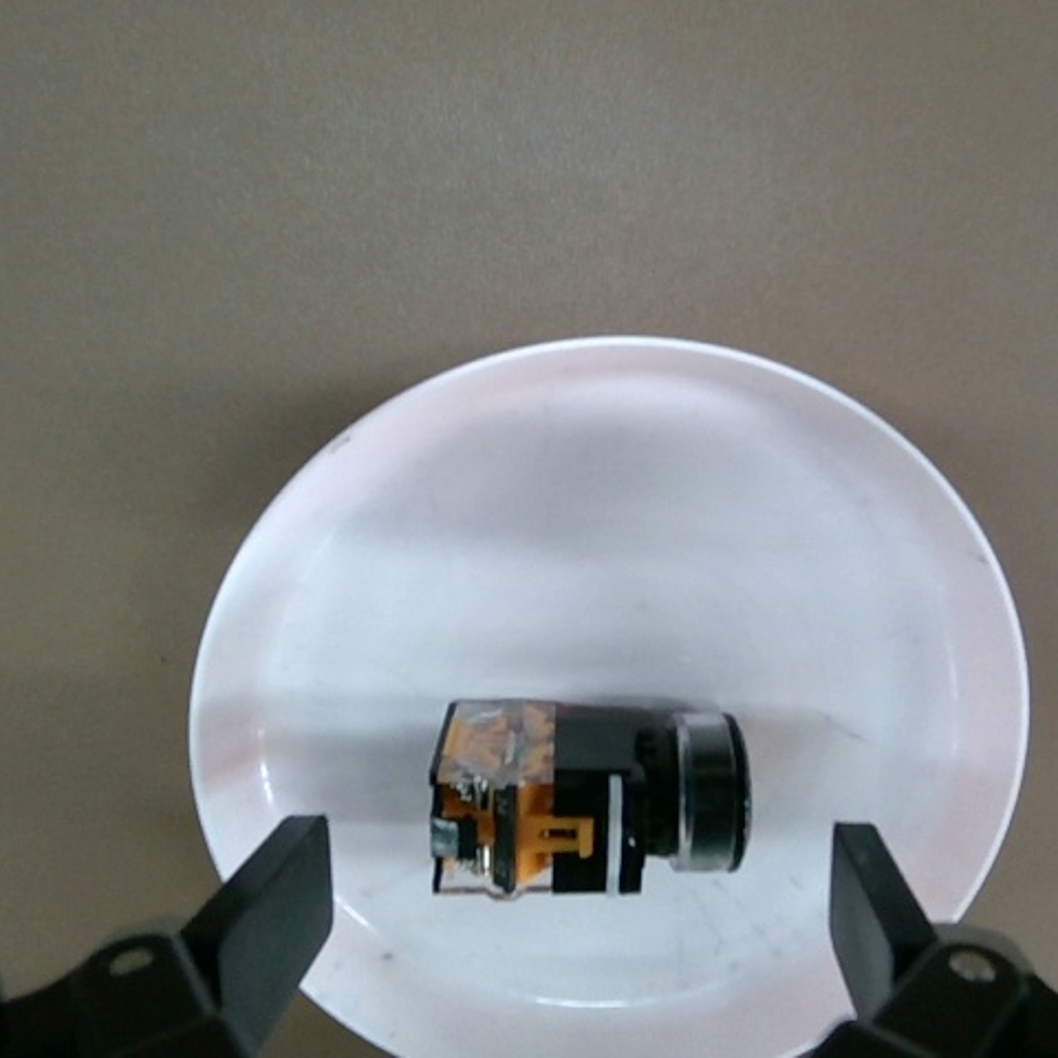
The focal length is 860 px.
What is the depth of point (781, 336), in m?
0.190
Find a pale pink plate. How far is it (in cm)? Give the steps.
Location: (596, 488)
Opposite edges: (190, 697), (1028, 697)
Span in the image = 1028 − 190 = 838 px
Real span ≈ 18.3 cm
Distance = focal length × real span ÷ span in the image = 860 × 18.3 ÷ 838 = 18.8 cm
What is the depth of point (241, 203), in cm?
17.4
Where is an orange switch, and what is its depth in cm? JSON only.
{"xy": [587, 799], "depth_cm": 17.5}
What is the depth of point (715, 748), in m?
0.186
